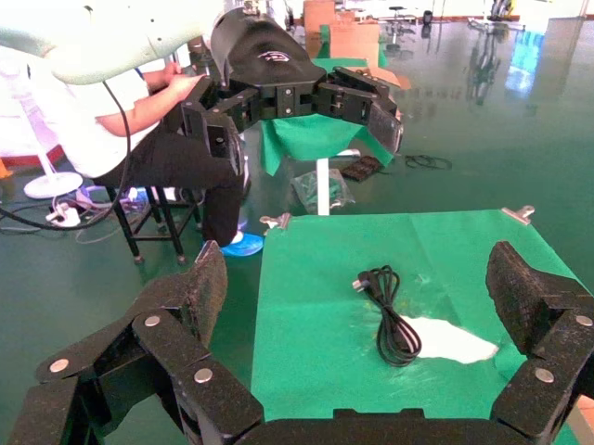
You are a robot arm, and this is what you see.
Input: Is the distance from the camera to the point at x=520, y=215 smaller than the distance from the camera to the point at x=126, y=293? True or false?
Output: True.
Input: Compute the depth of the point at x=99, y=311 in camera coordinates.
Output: Roughly 1.71 m.
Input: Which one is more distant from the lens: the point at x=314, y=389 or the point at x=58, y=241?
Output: The point at x=58, y=241.
